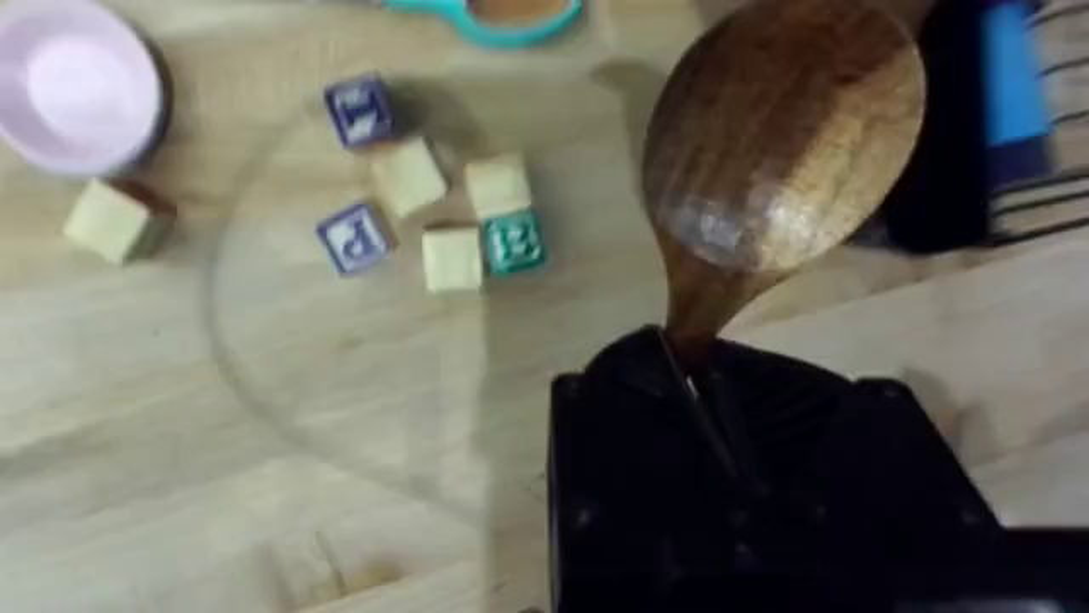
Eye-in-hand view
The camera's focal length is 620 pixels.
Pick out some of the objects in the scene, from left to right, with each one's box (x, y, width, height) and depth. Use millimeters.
1. pink bowl: [0, 0, 165, 177], 310 mm
2. plain wooden cube: [63, 180, 114, 84], 299 mm
3. plain wooden cube: [371, 136, 78, 82], 317 mm
4. plain wooden cube: [422, 226, 61, 67], 326 mm
5. plain wooden cube: [465, 153, 68, 68], 324 mm
6. green letter block: [483, 209, 63, 67], 329 mm
7. black wire rack: [989, 2, 100, 245], 408 mm

